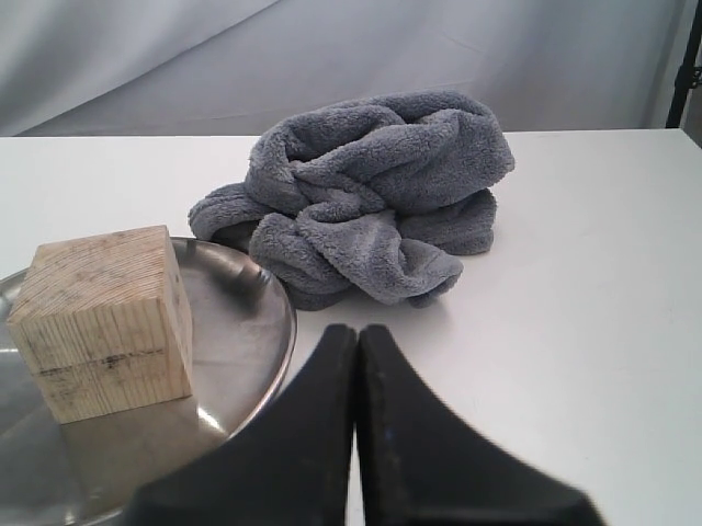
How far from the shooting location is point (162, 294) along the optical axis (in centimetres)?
29.8

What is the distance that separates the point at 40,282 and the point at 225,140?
402 mm

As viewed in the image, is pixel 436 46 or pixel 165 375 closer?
pixel 165 375

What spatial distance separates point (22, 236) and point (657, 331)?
21.25 inches

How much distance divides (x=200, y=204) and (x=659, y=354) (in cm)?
34.2

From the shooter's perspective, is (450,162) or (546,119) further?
(546,119)

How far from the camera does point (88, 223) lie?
0.527 metres

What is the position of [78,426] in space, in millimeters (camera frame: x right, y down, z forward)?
(-161, 110, 322)

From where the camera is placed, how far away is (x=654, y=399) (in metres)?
0.323

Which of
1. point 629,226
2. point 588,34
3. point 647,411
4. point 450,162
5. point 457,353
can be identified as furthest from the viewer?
point 588,34

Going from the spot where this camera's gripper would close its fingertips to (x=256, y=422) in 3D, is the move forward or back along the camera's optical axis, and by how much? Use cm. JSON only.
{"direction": "back", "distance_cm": 4.4}

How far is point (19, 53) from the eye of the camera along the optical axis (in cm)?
111.5

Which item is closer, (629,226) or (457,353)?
(457,353)

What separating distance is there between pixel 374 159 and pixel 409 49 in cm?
74.1

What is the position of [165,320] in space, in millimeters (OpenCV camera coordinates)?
(-104, 45, 303)

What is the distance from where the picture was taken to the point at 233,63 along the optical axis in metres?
1.095

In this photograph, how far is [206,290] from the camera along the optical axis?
418mm

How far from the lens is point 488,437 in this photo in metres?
0.307

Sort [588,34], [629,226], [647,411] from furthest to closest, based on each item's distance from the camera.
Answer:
[588,34]
[629,226]
[647,411]

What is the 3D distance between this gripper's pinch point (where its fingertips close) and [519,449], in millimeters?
217

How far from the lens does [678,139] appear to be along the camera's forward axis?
618 millimetres

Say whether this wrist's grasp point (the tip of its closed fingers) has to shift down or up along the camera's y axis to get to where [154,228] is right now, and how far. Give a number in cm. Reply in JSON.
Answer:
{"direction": "up", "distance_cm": 4.2}

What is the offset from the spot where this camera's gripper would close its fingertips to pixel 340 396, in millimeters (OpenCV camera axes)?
(-3, -9, -35)

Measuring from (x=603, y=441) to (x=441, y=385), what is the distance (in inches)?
3.67

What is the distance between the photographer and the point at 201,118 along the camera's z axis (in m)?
1.170

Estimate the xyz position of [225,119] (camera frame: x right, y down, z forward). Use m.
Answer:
(-0.270, -0.260, 1.167)

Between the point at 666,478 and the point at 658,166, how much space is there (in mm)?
383
